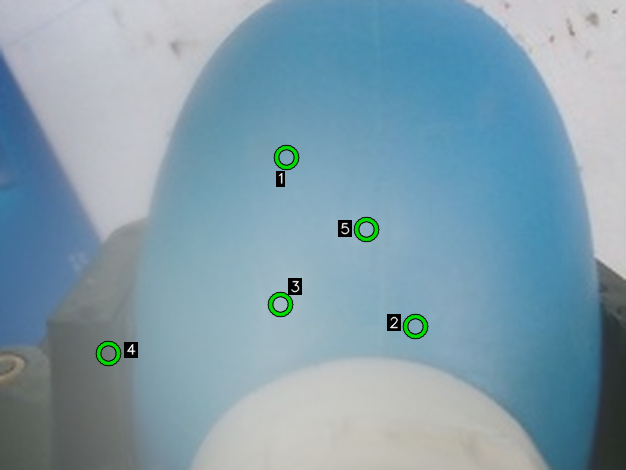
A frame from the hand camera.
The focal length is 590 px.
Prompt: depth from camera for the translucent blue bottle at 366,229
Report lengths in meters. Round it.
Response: 0.07

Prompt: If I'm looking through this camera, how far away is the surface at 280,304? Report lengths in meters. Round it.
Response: 0.07

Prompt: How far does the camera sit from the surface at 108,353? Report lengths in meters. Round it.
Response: 0.07

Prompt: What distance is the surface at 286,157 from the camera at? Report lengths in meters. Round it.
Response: 0.07

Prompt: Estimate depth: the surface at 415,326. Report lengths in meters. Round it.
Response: 0.07

